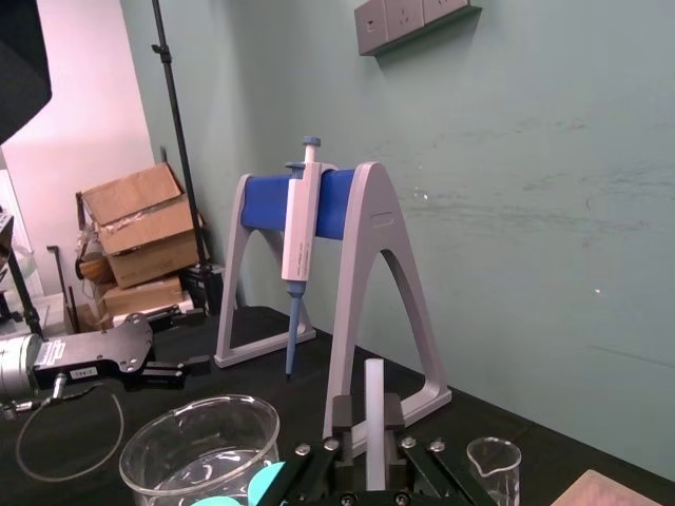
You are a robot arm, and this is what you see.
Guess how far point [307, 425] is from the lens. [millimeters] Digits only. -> 453
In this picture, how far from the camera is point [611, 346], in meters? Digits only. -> 0.592
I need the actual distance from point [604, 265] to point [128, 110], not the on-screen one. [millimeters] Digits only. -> 2530
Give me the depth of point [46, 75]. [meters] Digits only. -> 1.078
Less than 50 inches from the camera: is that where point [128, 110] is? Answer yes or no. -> no
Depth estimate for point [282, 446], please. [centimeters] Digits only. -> 42.4
